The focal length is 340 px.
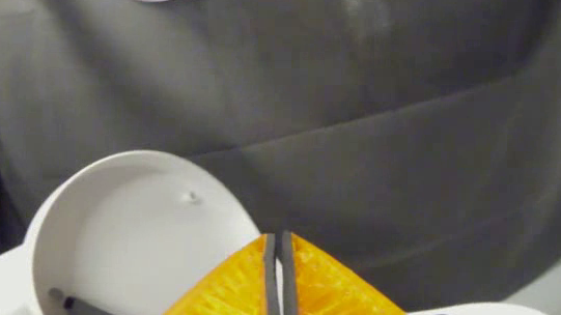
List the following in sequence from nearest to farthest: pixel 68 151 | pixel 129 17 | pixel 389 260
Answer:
pixel 129 17
pixel 68 151
pixel 389 260

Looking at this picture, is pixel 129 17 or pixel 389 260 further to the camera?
pixel 389 260

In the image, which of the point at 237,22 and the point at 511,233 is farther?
the point at 511,233

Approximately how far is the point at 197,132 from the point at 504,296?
1.05m

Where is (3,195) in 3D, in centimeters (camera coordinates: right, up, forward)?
(-63.7, -13.5, 59.4)

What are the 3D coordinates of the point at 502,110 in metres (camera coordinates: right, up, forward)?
(0.488, 0.099, 0.628)

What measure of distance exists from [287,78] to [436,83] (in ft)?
0.95

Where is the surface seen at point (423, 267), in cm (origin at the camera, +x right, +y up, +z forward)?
(33.8, -31.7, 73.2)

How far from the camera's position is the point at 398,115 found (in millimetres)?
609

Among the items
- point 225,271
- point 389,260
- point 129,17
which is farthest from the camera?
point 389,260

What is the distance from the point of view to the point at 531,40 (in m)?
0.58

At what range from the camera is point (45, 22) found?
19.40 inches

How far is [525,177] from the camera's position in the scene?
68.4 cm

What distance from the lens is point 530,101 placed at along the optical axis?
2.059 feet

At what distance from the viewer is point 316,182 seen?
2.100 ft

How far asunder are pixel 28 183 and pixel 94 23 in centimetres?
42.3

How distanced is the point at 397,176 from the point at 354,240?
17.9 centimetres

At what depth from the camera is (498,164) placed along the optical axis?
0.67 m

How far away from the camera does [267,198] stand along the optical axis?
64.4 centimetres

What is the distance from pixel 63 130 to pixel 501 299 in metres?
1.28

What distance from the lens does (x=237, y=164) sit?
61.7cm

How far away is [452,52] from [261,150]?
0.43 metres
